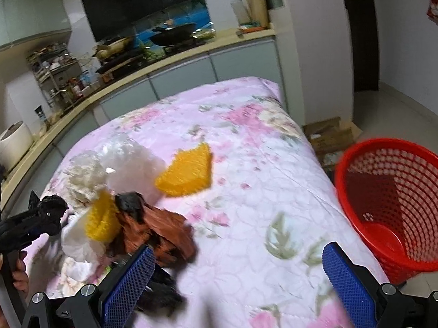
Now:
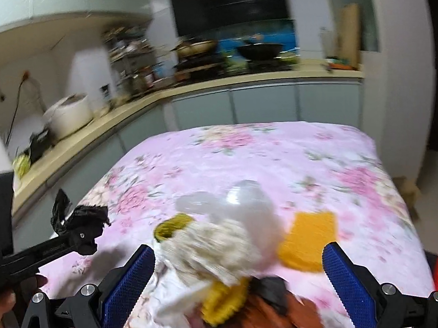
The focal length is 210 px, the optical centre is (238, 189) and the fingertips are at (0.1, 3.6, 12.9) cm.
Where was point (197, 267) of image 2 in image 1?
[77, 196]
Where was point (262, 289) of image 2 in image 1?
[121, 203]
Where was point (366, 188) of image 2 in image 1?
[249, 119]
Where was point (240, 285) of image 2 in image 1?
[100, 200]
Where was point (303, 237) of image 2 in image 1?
[178, 168]
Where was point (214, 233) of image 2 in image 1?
[77, 164]
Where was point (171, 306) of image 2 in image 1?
[68, 233]
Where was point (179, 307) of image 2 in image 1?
[76, 234]
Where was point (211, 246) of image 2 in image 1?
[76, 173]
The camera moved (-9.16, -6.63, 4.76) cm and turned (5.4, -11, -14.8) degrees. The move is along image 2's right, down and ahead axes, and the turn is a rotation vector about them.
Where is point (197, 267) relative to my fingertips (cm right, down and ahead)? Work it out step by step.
In image 1: (77, 196)
Lens distortion: too large to triangulate
Depth ≈ 13.6 cm
Right of the camera ≈ -2.8 cm
Down from the camera ≈ 5.4 cm
Offset = (right, down, depth) - fingertips = (-2.8, 5.4, 13.6) - (0.1, 3.6, 12.9) = (-2.9, 1.8, 0.7) cm
Between the fingers? no
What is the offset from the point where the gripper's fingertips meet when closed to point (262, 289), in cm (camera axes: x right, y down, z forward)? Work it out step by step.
In image 1: (121, 203)
Lens distortion: too large to triangulate
Depth ≈ 13.6 cm
Right of the camera ≈ 1.7 cm
Down from the camera ≈ 7.2 cm
Offset = (right, down, depth) - fingertips = (1.7, 7.2, 13.6) - (0.1, 3.6, 12.9) = (1.6, 3.6, 0.7) cm
Between the fingers? no
